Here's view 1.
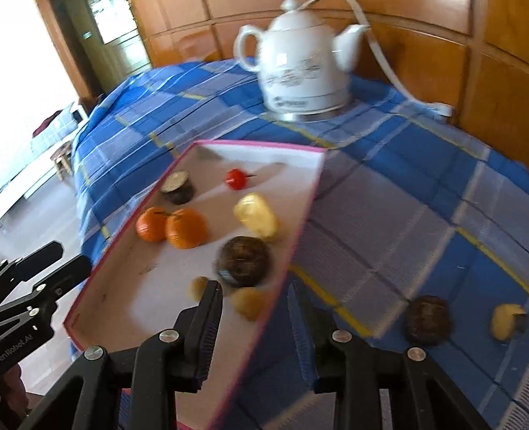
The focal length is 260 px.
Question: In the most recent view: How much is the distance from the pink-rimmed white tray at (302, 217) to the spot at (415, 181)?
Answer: Roughly 162 millimeters in a straight line.

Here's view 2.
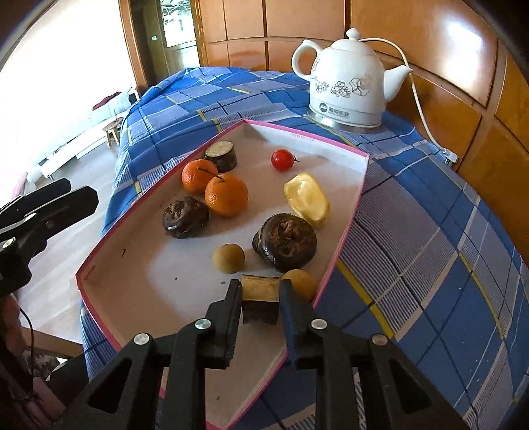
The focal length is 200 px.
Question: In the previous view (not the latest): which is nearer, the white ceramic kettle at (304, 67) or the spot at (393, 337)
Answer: The spot at (393, 337) is closest.

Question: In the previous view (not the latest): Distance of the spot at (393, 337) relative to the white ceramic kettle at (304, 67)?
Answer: Around 345 millimeters.

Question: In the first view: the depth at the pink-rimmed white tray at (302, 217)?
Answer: The camera is 221 millimeters from the pink-rimmed white tray at (302, 217).

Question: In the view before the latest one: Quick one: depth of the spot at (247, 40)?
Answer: Its depth is about 630 millimeters.

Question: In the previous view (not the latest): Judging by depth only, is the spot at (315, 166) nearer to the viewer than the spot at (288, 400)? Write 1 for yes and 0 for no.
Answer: 0

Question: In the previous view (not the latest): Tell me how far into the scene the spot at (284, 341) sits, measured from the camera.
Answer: Its depth is about 184 millimeters.

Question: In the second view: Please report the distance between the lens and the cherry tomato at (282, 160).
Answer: It's roughly 222 millimeters from the lens.

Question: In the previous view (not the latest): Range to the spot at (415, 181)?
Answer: The spot at (415, 181) sits about 267 millimeters away.

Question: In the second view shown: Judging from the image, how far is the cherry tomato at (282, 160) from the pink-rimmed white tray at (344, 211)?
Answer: Just about 91 millimeters.

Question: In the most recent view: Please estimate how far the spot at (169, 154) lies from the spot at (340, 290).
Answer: I get 291 millimeters.

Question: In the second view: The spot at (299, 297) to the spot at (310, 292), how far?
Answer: About 37 millimeters.

